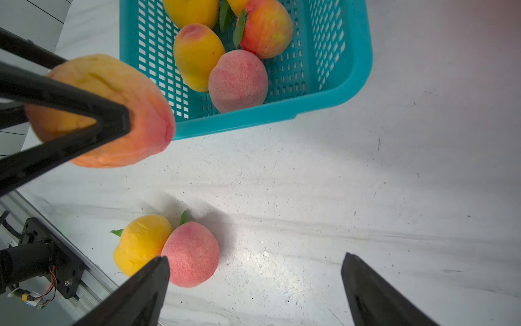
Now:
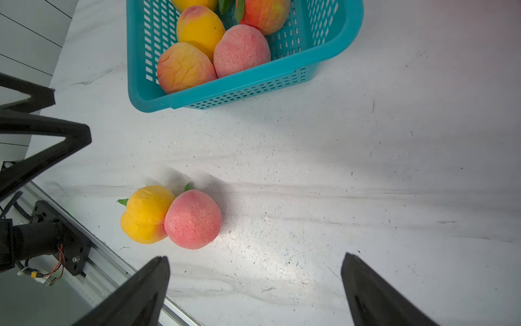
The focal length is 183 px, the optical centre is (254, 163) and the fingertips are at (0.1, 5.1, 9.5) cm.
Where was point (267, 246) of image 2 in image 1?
[266, 282]
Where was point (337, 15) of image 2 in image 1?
[343, 58]
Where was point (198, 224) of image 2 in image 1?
[195, 265]
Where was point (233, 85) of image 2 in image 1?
[232, 123]
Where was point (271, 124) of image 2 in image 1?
[272, 155]
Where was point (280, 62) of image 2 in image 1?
[282, 105]
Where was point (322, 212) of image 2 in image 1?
[323, 251]
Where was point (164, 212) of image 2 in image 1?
[159, 247]
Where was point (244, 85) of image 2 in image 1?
[244, 125]
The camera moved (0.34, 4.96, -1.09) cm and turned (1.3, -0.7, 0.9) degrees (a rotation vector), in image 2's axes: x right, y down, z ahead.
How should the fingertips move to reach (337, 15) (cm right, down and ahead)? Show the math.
In image 1: (343, 58)
Lens distortion: small
Corrected for the turn = (343, 58) rotated by (-1.3, 0.7, -0.9) degrees = (343, 61)
Shift in y = 61 − 15 = 46 px
Pixels from centre = 61 − 163 = -102 px
Depth = (focal length × move down − pixels from centre × move ahead) / shift = (183 × 4.96 − (-102) × (-1.09)) / 46 = (907.68 − 111.18) / 46 = 796.5 / 46 = 17.3 cm
Right of the camera ≈ 7.9 cm
Down from the camera ≈ -13.1 cm
Offset = (right, down, depth) − fingertips = (7.9, -13.1, 17.3) − (0.1, 5.1, 9.5) = (7.8, -18.2, 7.8) cm
Would the fingertips close on that exact spot? no
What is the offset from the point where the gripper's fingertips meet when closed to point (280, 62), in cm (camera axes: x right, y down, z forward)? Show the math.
In image 1: (282, 105)
Lens distortion: small, but non-square pixels can throw off triangulation
Depth ≈ 17.3 cm
Right of the camera ≈ 2.5 cm
Down from the camera ≈ -8.9 cm
Offset = (right, down, depth) − fingertips = (2.5, -8.9, 17.3) − (0.1, 5.1, 9.5) = (2.4, -14.0, 7.8) cm
Would the fingertips close on that exact spot? no
